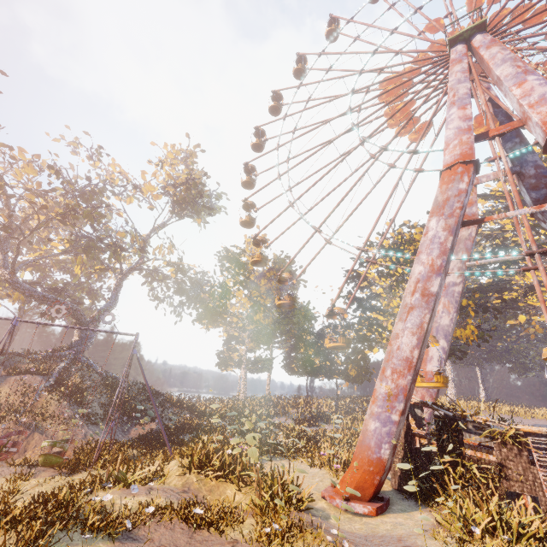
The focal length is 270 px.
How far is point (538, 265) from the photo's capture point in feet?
42.1

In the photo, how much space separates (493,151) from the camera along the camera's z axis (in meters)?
17.9

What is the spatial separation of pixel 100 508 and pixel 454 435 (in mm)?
12974

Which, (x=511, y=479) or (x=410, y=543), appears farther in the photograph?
(x=511, y=479)

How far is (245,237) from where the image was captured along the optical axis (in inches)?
2269

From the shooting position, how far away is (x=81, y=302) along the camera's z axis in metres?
31.8

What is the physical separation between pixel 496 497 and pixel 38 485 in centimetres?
1580

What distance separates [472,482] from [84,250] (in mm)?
33356

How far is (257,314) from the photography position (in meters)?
46.1

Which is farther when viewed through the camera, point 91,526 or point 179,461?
point 179,461

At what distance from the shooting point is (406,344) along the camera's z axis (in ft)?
38.5

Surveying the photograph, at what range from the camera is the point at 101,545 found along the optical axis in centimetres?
605

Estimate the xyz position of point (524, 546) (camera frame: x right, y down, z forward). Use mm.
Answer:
(6413, 6981, 6992)

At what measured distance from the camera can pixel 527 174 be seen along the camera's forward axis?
17.3m

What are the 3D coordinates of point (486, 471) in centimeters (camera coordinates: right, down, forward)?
(828, 769, 1062)

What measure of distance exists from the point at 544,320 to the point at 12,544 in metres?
59.8

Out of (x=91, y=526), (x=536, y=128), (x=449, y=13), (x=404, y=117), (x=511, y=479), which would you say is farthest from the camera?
(x=449, y=13)

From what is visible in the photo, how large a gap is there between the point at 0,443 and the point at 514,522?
1935 cm

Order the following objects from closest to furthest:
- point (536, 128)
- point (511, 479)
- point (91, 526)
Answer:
point (91, 526) → point (511, 479) → point (536, 128)

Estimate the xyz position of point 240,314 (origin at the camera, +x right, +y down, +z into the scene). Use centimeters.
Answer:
(-691, 853, 5744)

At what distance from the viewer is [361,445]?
435 inches

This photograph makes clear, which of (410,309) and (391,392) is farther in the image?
(410,309)

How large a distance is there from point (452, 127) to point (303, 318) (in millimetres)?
44879
